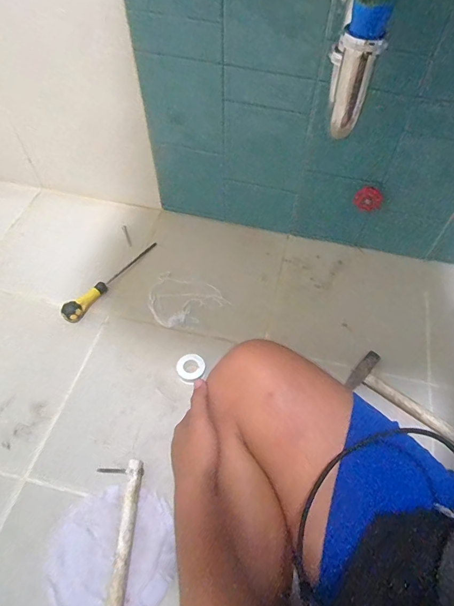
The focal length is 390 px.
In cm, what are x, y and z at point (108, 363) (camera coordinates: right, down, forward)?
(-21.5, 11.0, 72.7)

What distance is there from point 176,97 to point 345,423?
0.62 m

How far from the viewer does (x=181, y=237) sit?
897 mm

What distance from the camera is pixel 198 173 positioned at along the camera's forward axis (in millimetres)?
841

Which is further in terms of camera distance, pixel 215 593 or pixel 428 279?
pixel 428 279

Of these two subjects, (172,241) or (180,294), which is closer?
(180,294)

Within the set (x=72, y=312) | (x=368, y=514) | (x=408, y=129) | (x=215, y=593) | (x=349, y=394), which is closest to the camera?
(x=215, y=593)

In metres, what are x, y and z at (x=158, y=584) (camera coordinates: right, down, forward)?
(-0.089, 0.365, 0.508)

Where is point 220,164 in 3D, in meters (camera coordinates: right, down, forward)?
(-0.013, -0.283, 0.805)

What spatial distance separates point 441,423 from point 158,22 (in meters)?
0.78

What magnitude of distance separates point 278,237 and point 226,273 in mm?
159

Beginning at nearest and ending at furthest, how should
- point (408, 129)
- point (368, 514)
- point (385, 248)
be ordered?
1. point (368, 514)
2. point (408, 129)
3. point (385, 248)

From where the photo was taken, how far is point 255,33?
59.2 cm

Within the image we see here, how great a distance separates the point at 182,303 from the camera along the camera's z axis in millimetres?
779

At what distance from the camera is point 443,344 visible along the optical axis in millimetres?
728

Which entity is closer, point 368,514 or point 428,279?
point 368,514

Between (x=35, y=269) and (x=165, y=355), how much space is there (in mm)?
354

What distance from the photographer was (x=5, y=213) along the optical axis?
1.00 m

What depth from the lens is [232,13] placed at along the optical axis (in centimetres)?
58.2

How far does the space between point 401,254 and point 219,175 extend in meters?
0.44

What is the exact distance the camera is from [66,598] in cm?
50.7

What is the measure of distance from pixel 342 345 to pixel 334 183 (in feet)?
1.03

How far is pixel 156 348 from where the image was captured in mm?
733
